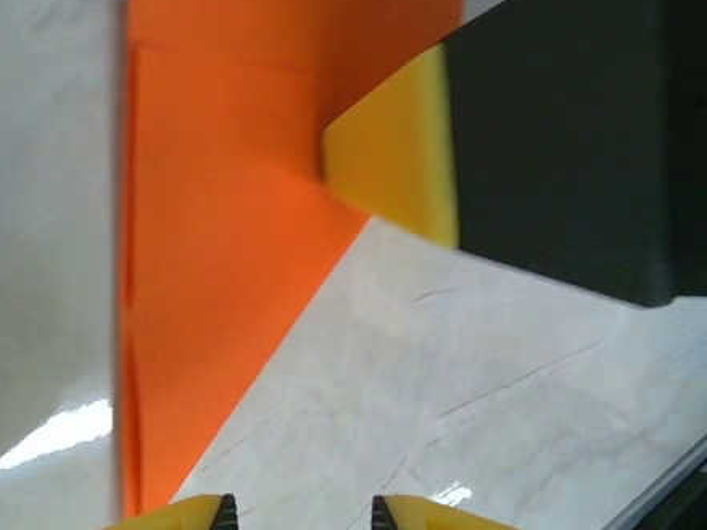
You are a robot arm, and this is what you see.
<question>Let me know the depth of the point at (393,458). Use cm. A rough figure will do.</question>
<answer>18 cm</answer>
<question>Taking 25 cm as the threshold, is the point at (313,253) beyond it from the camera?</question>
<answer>No</answer>
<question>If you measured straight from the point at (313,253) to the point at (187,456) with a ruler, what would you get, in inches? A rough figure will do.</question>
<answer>2 in</answer>
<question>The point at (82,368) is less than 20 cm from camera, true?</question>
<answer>Yes</answer>
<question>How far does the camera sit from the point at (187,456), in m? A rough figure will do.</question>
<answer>0.13 m</answer>
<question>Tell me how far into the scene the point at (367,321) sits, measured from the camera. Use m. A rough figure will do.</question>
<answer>0.16 m</answer>
